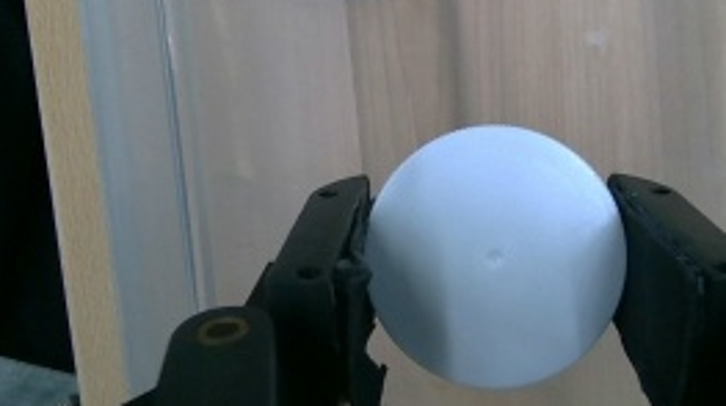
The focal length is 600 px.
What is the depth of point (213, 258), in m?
0.182
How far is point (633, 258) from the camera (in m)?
0.089
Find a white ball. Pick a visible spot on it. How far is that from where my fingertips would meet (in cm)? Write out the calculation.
Where the fingertips would meet: pixel (485, 214), depth ≈ 11.2 cm
White ball: pixel (492, 241), depth ≈ 8.8 cm
Ahead = object depth - fingertip depth = 8.8 - 11.2 = -2.4 cm
Right of the fingertips ≈ -0.1 cm
Down from the fingertips ≈ 0.3 cm
Total distance = √(ahead² + right² + down²) = √((-2.4)² + (-0.1)² + 0.3²) = 2.4 cm
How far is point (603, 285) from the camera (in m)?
0.089
